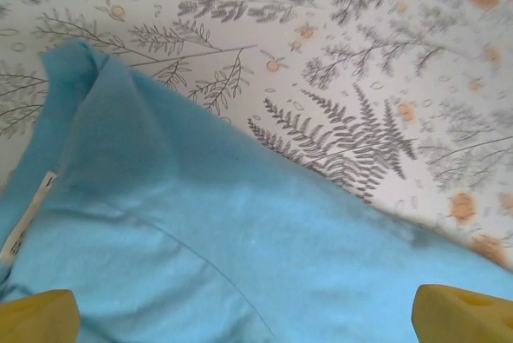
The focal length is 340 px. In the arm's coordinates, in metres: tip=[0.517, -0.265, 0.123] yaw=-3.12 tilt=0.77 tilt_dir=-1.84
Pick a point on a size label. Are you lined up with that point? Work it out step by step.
Size label: pixel (7, 256)
Going straight down, the gripper lands at: (199, 290)
Error right in the picture: about -0.097 m
Error up in the picture: about 0.018 m
Picture right, in the arm's axes = (cos(yaw), sin(yaw)) = (cos(-3.12), sin(-3.12)) = (-1.000, -0.022)
Picture up, in the arm's axes = (-sin(yaw), cos(yaw)) = (0.022, -1.000)
Move = error right * picture right + error up * picture up = -0.097 * (-1.000, -0.022) + 0.018 * (0.022, -1.000) = (0.097, -0.016) m
New position = tip + move = (0.517, -0.265) + (0.097, -0.016) = (0.614, -0.281) m
Length of the move = sqrt(0.097^2 + (-0.016)^2) = 0.098 m
Lined up (within 0.02 m)? 0.098 >= 0.02, so no
